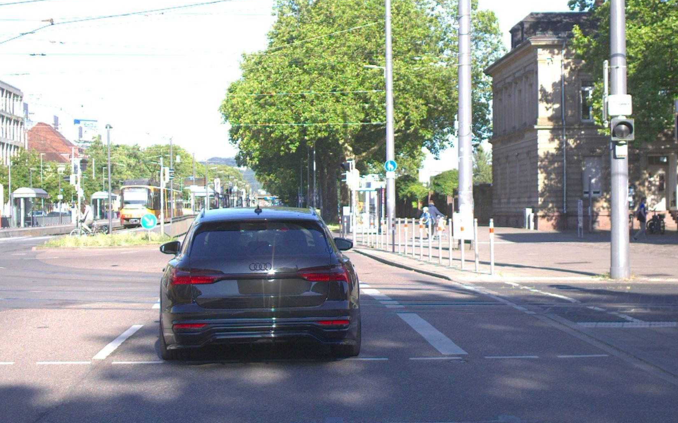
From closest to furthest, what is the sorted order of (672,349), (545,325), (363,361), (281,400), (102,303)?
(281,400) < (363,361) < (672,349) < (545,325) < (102,303)

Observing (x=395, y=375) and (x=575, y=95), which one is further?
(x=575, y=95)

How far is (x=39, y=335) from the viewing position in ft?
52.5

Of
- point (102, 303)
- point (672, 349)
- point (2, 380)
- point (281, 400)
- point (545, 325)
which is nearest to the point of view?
point (281, 400)

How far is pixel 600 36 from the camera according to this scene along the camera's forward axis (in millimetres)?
67561

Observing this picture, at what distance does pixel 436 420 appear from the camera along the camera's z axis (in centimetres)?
979

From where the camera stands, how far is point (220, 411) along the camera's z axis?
10.2 meters

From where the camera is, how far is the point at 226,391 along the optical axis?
11.2 meters

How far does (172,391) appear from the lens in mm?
11254

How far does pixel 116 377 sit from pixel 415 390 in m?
2.69

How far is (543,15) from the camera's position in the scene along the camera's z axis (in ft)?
259

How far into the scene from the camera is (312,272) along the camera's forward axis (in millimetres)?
12197

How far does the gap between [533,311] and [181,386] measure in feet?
25.7

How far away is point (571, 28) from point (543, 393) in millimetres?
64609

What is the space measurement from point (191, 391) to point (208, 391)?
1.46ft

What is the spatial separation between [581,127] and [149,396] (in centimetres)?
6363

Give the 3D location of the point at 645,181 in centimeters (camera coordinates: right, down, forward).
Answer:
(1581, -156, 7314)

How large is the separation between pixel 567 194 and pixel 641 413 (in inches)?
2513

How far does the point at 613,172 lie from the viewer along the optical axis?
73.3 m

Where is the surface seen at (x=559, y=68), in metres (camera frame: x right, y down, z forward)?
(11.35, -7.33, 73.11)

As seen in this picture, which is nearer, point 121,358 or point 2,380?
point 2,380

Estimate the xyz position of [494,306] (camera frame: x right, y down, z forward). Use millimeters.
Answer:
(2105, 1276, 19186)

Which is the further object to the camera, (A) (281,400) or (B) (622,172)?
(B) (622,172)
